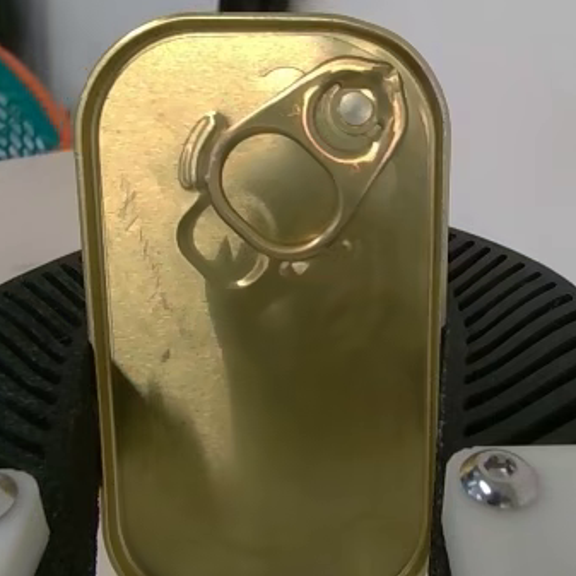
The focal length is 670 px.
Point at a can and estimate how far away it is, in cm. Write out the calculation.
Pixel: (262, 152)
Edges: (89, 319), (441, 319)
Span in pixels = 441 - 89 = 352 px
Physical span: about 4.8 cm
Distance from the camera = focal length * physical span / span in pixels = 670 * 4.8 / 352 = 9.1 cm
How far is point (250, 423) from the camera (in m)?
0.09
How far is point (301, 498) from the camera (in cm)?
9.4
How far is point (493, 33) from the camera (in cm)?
39.4
